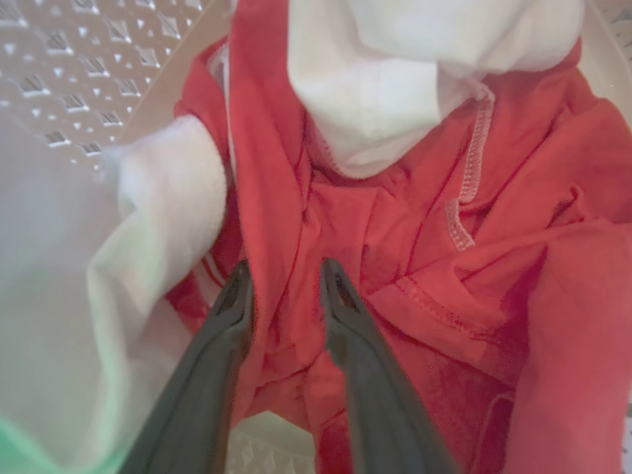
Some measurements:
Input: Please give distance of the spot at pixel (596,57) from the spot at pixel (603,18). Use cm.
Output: ~2 cm.
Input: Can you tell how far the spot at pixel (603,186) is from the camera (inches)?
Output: ~7 in.
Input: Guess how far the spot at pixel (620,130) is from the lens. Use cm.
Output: ~18 cm.
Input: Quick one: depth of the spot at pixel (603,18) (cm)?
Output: ~13 cm.
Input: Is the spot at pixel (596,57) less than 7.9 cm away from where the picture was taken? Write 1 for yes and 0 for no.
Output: 0
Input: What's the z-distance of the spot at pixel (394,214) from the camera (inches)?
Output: ~7 in.
